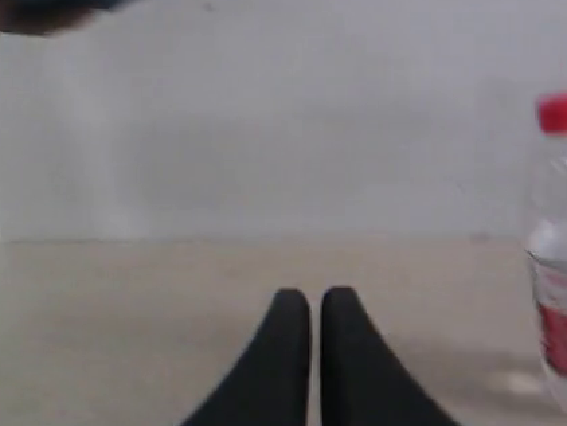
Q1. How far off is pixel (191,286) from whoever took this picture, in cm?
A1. ~82.1 cm

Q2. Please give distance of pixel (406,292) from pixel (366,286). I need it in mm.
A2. ~48 mm

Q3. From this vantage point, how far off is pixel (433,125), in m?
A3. ~0.697 m

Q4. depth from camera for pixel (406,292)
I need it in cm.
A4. ~67.9 cm

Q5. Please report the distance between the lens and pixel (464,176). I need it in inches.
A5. ~27.8 in

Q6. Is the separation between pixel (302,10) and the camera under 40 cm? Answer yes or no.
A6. no

